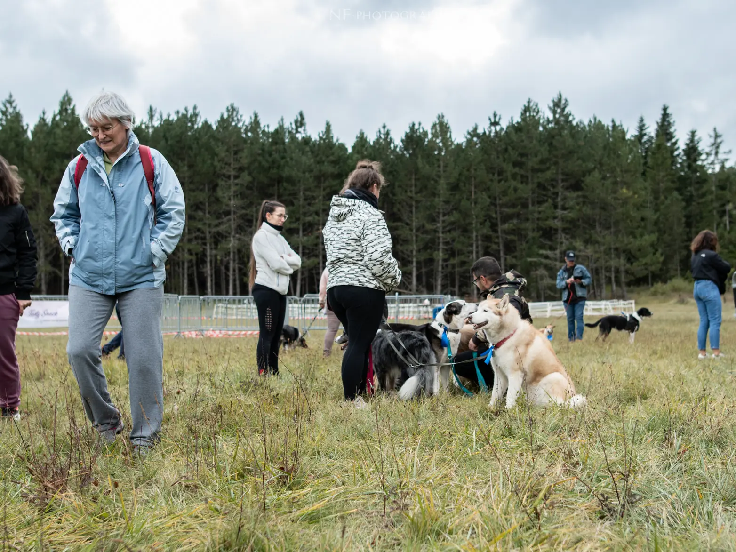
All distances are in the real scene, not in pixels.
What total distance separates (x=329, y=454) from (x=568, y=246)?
131ft

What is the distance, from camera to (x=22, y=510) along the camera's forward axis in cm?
225

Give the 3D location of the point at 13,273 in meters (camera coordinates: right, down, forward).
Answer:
(-2.45, -0.02, 4.28)

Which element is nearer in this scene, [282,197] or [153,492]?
[153,492]

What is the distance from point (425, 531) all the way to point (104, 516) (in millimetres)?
1159

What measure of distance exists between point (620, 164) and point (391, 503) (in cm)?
4461

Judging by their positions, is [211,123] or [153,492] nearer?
[153,492]

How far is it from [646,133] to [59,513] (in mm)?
72186

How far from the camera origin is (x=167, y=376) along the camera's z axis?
570 centimetres

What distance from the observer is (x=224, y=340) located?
11790mm

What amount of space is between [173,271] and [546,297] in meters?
26.5

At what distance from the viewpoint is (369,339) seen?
4120 millimetres

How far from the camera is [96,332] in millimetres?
3109

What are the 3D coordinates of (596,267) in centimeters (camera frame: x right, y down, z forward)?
(1594, -63, 4156)

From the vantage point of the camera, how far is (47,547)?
1974mm

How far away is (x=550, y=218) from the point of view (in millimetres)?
41004

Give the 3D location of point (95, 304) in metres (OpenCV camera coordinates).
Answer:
(-1.37, 0.14, 3.11)

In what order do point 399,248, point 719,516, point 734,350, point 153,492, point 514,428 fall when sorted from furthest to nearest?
point 399,248 > point 734,350 > point 514,428 > point 153,492 > point 719,516

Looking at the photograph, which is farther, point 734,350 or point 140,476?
point 734,350

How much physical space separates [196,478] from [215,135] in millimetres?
41138

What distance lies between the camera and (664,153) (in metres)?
49.8

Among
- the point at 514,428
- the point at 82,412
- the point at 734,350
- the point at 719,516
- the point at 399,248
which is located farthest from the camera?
the point at 399,248

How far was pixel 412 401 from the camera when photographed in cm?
412
